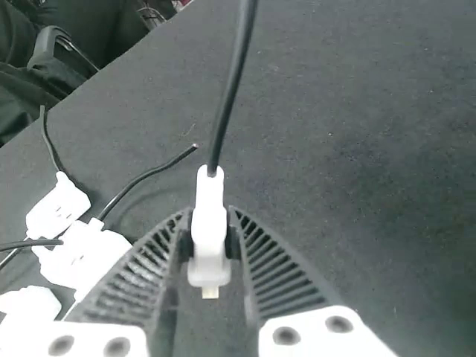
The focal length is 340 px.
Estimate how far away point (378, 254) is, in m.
0.197
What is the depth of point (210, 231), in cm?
12.1
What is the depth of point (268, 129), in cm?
26.4
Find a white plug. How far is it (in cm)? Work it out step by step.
Location: (209, 269)
Opposite edges: (191, 232), (226, 232)
Size in pixels = 226 - 191 = 35 px
Real size ~ 1.3 cm
Depth = focal length * real size / size in pixels = 340 * 1.3 / 35 = 12.6 cm
